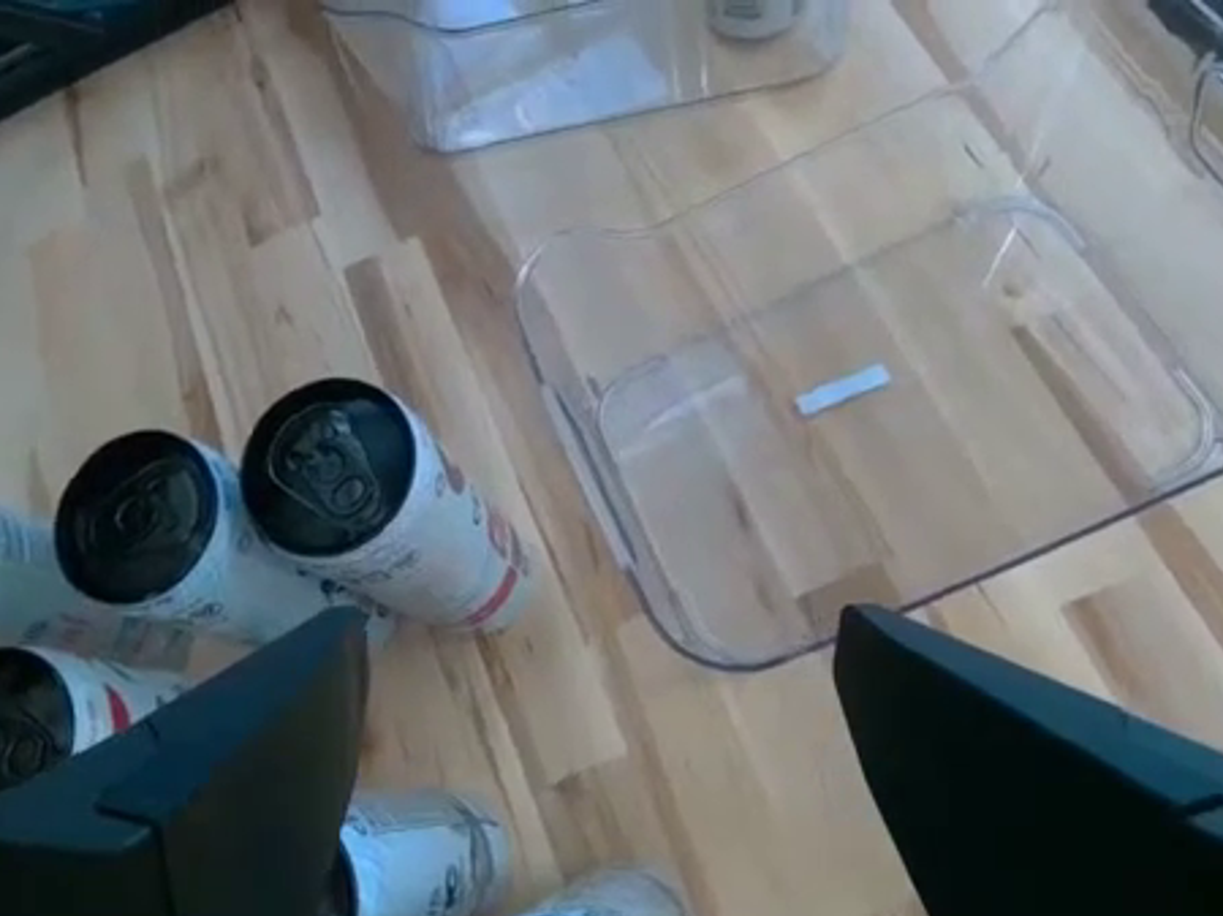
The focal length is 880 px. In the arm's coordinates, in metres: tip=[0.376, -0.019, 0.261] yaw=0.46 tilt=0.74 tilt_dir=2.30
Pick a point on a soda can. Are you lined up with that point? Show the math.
Soda can: pixel (167, 555)
Spot straight below the gripper: (711, 753)
Error right in the image ≈ -0.146 m
Error up in the image ≈ 0.049 m
Image right, in the arm's axes = (cos(yaw), sin(yaw)) = (cos(0.46), sin(0.46)) = (0.896, 0.444)
Image up, in the arm's axes = (-sin(yaw), cos(yaw)) = (-0.444, 0.896)
Move = error right × image right + error up × image up = -0.146 × (0.896, 0.444) + 0.049 × (-0.444, 0.896) = (-0.153, -0.021) m
Target = tip + move = (0.376, -0.019) + (-0.153, -0.021) = (0.223, -0.040) m
Length of the move = √((-0.153)² + (-0.021)²) = 0.154 m
Lined up (within 0.02 m)? 0.154 ≥ 0.02, so no
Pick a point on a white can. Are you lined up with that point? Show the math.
White can: pixel (425, 841)
Spot straight below the gripper: (711, 753)
Error right in the image ≈ -0.083 m
Error up in the image ≈ -0.030 m
Image right, in the arm's axes = (cos(yaw), sin(yaw)) = (cos(0.46), sin(0.46)) = (0.896, 0.444)
Image up, in the arm's axes = (-sin(yaw), cos(yaw)) = (-0.444, 0.896)
Move = error right × image right + error up × image up = -0.083 × (0.896, 0.444) + (-0.030) × (-0.444, 0.896) = (-0.061, -0.064) m
Target = tip + move = (0.376, -0.019) + (-0.061, -0.064) = (0.315, -0.083) m
Length of the move = √((-0.061)² + (-0.064)²) = 0.088 m
Lined up (within 0.02 m)? 0.088 ≥ 0.02, so no
